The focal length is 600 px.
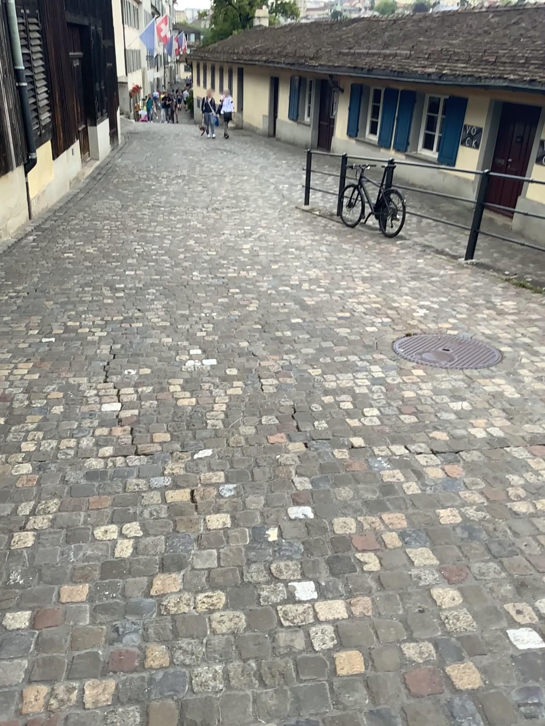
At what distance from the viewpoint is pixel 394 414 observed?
318 centimetres

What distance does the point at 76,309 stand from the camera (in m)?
4.65

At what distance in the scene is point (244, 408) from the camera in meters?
3.23

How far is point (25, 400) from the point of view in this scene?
10.8 ft

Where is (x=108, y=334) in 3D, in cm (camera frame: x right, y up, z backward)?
(-115, 14, -423)

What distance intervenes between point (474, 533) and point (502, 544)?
0.34 feet

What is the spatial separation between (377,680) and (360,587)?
1.15 ft

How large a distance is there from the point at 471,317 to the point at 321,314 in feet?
4.08

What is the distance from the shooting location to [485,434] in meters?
2.96

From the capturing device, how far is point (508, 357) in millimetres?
4043

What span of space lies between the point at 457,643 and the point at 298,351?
247 centimetres

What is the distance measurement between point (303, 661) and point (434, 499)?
0.97m

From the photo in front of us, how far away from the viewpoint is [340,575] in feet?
6.66

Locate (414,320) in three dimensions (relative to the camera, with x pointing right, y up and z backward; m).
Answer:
(1.11, 0.27, -4.69)

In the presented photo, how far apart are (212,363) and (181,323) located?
734 millimetres

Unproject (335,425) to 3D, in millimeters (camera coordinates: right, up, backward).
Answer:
(323, -357, -3057)

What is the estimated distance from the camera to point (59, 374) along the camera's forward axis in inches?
143

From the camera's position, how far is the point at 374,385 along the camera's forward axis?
355 centimetres
